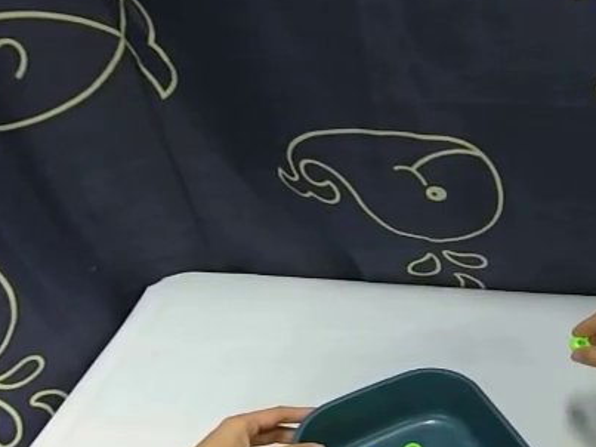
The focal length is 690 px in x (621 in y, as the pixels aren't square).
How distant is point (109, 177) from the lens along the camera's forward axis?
0.780 m

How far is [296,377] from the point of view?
2.319ft

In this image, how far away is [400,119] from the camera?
1.957 feet

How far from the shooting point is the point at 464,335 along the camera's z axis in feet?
2.322

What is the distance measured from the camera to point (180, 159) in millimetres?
773

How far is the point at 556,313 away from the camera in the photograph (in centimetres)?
70.4

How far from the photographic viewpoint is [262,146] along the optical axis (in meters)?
0.700

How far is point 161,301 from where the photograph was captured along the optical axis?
0.839 m
